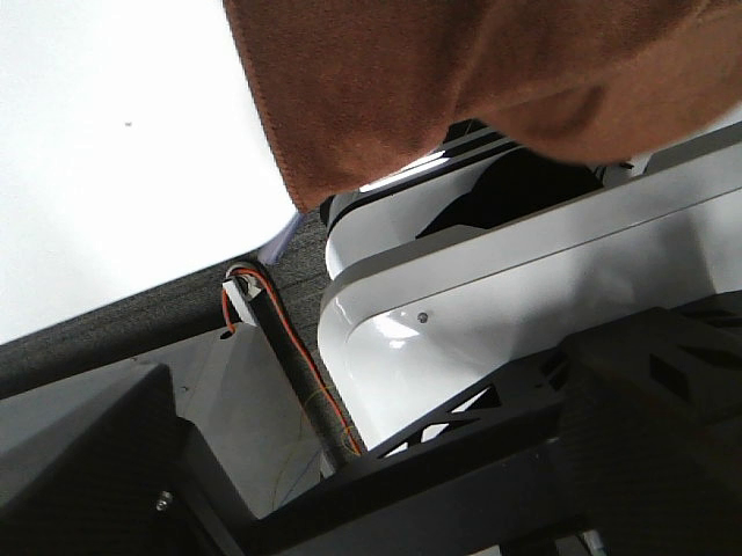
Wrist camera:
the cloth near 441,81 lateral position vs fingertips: 3.2 cm to the right
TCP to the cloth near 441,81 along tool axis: 14.1 cm
